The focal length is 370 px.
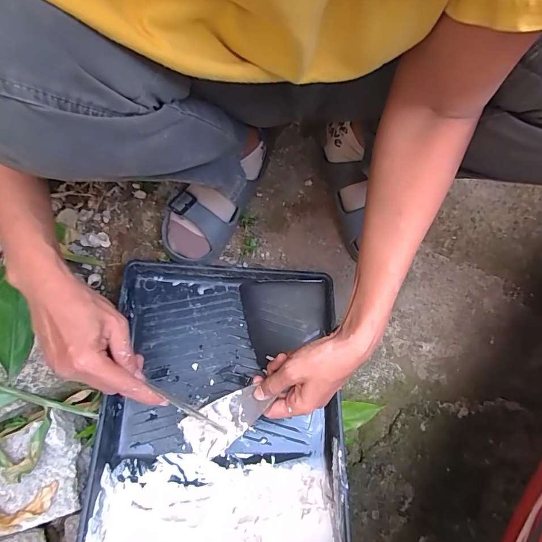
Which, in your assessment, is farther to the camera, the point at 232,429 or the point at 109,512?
the point at 109,512

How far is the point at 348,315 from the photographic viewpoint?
342mm

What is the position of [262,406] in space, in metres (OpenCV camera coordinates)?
(-0.008, 0.143, 0.374)

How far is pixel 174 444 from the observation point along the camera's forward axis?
17.07 inches

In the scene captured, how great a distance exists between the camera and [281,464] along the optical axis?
1.454ft

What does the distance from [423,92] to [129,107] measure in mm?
208

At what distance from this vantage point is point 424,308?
54.0 centimetres

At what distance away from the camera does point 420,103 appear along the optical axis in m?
0.292

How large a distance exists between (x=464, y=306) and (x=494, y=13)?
1.388 feet

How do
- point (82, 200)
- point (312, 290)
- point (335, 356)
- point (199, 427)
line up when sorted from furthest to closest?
point (82, 200), point (312, 290), point (199, 427), point (335, 356)

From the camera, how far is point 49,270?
0.321 meters

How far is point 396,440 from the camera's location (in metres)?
0.471

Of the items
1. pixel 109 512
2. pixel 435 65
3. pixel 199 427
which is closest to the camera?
pixel 435 65

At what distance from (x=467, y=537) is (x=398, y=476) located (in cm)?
10.7

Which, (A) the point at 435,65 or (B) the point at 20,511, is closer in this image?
(A) the point at 435,65

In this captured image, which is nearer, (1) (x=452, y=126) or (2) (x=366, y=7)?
(2) (x=366, y=7)

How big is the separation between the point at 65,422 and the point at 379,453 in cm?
39.5

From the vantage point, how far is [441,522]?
0.431 m

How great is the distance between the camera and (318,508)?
42.2cm

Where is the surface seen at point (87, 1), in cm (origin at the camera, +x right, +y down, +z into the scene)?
(-8.9, -12.9, 19.7)

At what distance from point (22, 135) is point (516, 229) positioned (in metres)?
0.643

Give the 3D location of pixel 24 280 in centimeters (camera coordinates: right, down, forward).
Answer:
(-20.9, 1.0, 32.2)

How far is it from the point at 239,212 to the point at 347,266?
18.2cm
